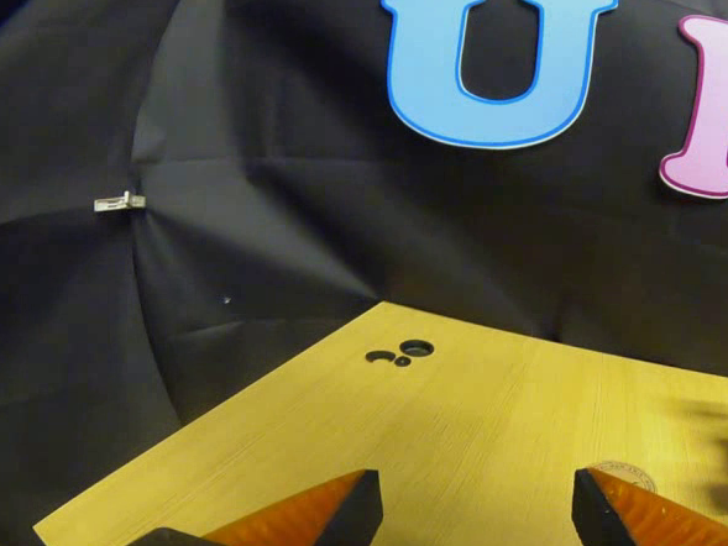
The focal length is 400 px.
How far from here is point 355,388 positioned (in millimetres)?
483

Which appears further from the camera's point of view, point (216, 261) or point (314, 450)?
point (216, 261)

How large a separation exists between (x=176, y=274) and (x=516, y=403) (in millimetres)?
609

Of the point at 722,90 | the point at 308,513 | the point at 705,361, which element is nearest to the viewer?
the point at 308,513

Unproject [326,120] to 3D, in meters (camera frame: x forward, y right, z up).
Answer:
(0.606, -0.075, 0.279)

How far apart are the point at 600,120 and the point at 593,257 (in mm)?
227

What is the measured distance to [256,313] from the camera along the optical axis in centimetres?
71.8

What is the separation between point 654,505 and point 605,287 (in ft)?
1.657

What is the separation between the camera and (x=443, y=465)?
1.123 feet

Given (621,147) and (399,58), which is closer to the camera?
(621,147)

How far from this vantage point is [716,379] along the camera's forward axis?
1.408 feet

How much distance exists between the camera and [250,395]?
1.527ft

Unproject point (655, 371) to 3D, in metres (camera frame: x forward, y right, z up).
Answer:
(0.478, 0.448, -0.174)

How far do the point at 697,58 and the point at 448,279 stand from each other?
549 millimetres

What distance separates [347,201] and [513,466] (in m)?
0.500

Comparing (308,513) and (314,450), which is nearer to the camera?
(308,513)

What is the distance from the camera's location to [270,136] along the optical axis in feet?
2.118

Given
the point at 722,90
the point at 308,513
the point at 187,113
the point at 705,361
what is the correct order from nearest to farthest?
the point at 308,513 → the point at 722,90 → the point at 705,361 → the point at 187,113

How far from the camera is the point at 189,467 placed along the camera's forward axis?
13.20 inches

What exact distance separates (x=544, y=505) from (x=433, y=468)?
0.378ft

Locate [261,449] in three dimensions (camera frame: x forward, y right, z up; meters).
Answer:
(0.372, -0.120, -0.201)

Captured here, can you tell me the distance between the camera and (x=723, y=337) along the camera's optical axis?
1.379ft

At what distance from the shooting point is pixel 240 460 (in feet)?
1.157
